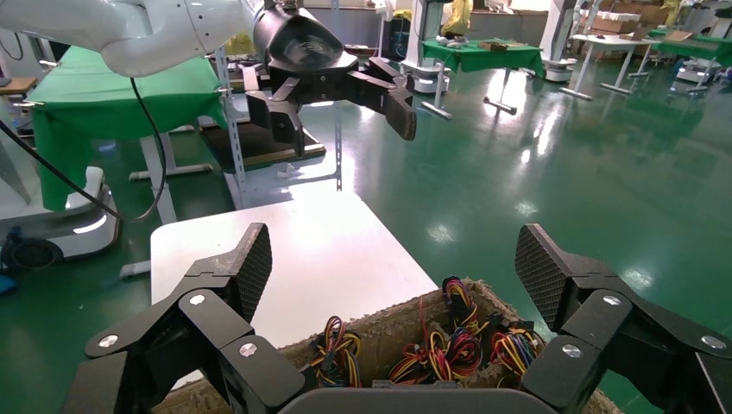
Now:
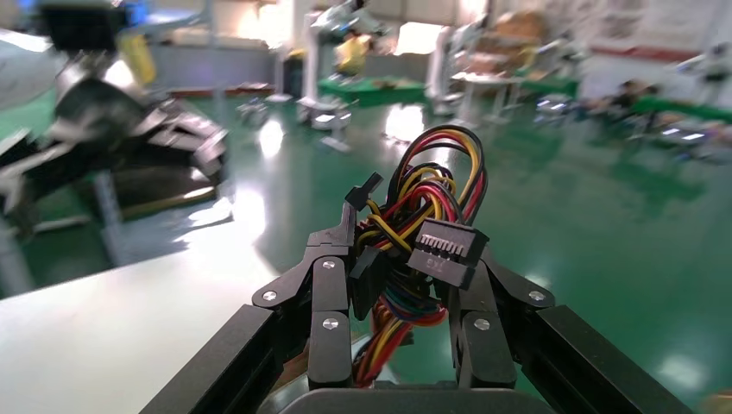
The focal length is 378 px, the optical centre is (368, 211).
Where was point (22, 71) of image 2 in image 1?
[216, 21]
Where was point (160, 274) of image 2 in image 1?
[284, 217]
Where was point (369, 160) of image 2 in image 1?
[469, 127]
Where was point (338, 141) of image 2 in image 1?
[439, 106]
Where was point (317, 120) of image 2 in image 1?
[418, 82]
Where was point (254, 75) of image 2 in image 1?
[357, 35]
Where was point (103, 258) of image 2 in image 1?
[227, 201]
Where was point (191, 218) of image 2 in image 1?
[301, 171]
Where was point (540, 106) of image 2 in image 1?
[681, 73]
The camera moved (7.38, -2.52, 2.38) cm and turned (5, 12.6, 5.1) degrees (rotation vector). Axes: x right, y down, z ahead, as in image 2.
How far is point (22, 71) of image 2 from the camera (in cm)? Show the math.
Match in image 1: (216, 21)
Lens distortion: small
Without the rotation = (216, 21) rotated by (-5, -12.6, -5.1) degrees = (100, 59)
Shift in x = 100 - 22 = 78 px
Pixels from centre = 100 - 368 = -268 px
Depth = (focal length × move right - pixels from centre × move ahead) / shift = (378 × 7.38 - (-268) × 2.38) / 78 = (2789.64 - (-637.84)) / 78 = 3427.48 / 78 = 43.9 cm
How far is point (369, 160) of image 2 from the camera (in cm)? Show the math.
Match in image 1: (469, 127)
Lens distortion: small
Without the rotation = (469, 127) rotated by (-5, -12.6, -5.1) degrees = (377, 159)
Shift in x = 377 - 369 = 8 px, too small to triangulate
Depth ≈ 345.1 cm
